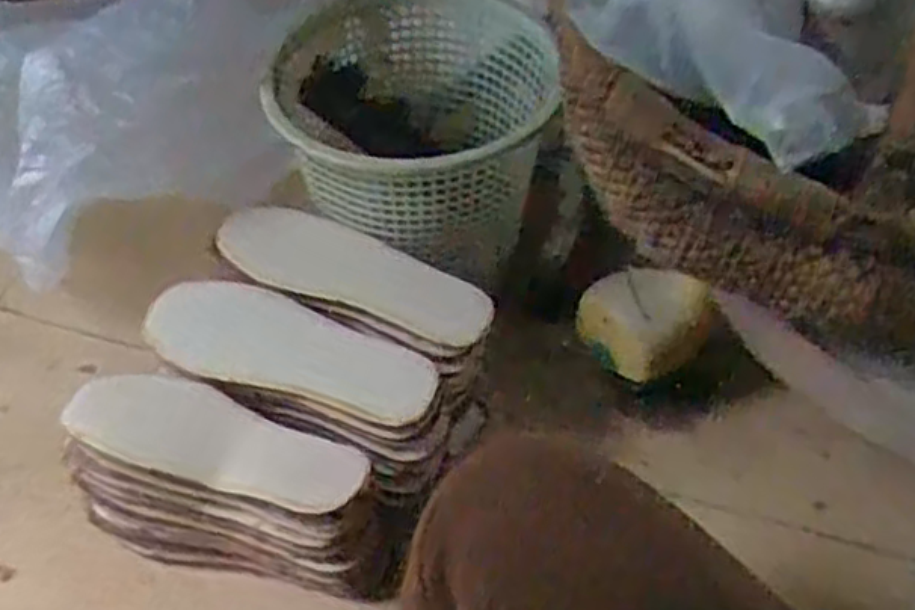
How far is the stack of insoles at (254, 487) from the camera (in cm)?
72.5
